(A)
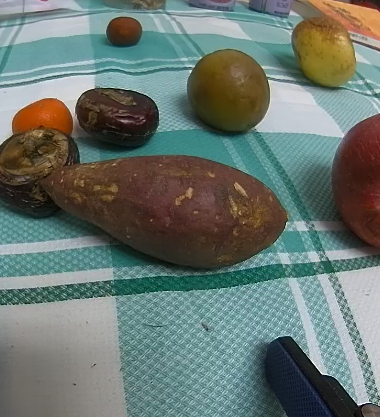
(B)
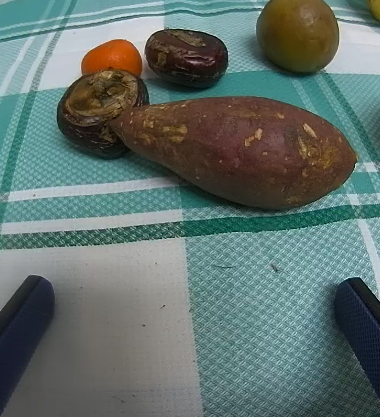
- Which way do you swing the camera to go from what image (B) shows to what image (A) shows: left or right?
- right
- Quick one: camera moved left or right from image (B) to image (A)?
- right
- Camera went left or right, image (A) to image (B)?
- left
